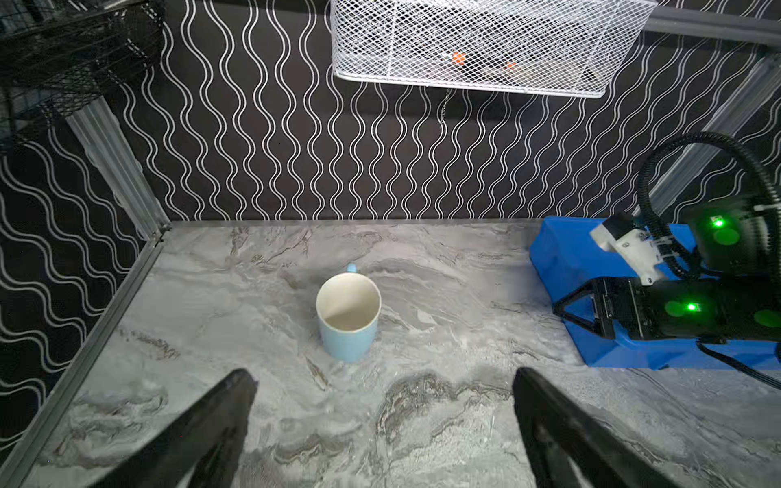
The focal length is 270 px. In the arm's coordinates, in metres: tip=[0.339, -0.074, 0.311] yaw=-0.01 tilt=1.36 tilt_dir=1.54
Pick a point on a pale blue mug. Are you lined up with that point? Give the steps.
Pale blue mug: pixel (348, 303)
Where the gripper would land if lowered straight down: below the picture
Offset right in the picture: about -0.027 m
Offset up in the picture: about 0.208 m
Picture right, in the arm's axes = (cos(yaw), sin(yaw)) = (cos(-0.01), sin(-0.01)) = (1.000, -0.010)
Picture up, in the arm's axes = (-sin(yaw), cos(yaw)) = (0.010, 1.000)
Move = offset right * picture right + offset up * picture up = -0.027 * (1.000, -0.010) + 0.208 * (0.010, 1.000) = (-0.025, 0.208) m
Goal = tip + move = (0.339, -0.074) + (-0.025, 0.208) = (0.314, 0.134) m
Length of the move = sqrt((-0.025)^2 + 0.208^2) = 0.209 m
Lined up (within 0.02 m)? 0.209 >= 0.02, so no
